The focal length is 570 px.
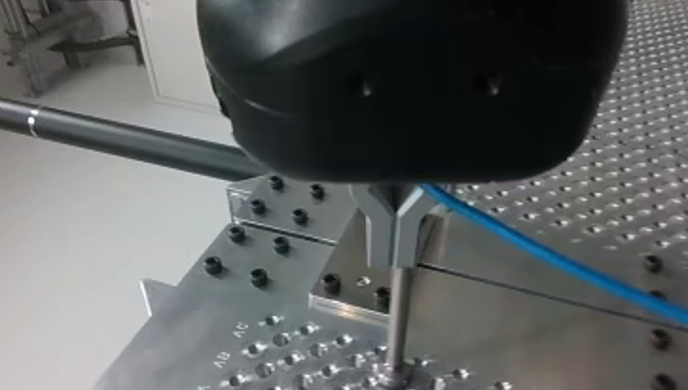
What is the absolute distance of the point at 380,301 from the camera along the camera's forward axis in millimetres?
309

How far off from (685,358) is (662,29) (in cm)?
48.6

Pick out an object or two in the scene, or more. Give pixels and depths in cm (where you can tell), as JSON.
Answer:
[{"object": "blue cable", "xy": [582, 277]}, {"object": "thin post", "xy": [398, 326], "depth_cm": 25.3}]

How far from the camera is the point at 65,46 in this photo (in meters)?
2.054

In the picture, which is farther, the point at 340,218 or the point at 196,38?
the point at 196,38

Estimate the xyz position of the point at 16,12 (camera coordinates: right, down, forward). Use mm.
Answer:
(-1032, -575, 1853)

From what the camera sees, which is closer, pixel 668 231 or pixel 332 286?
pixel 332 286

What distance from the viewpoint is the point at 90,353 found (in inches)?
45.64

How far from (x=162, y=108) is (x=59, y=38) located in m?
0.478

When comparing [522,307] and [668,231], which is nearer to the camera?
[522,307]

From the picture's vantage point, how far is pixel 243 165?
1.584 feet

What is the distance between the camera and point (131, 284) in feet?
4.277

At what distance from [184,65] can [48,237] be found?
681 millimetres

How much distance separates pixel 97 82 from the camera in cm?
205.8

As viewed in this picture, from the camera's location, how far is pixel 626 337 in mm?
296

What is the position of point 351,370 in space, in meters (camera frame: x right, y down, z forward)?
(0.004, 0.086, 0.280)

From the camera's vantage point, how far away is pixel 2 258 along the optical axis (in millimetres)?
1376

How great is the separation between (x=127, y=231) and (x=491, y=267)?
4.173 ft
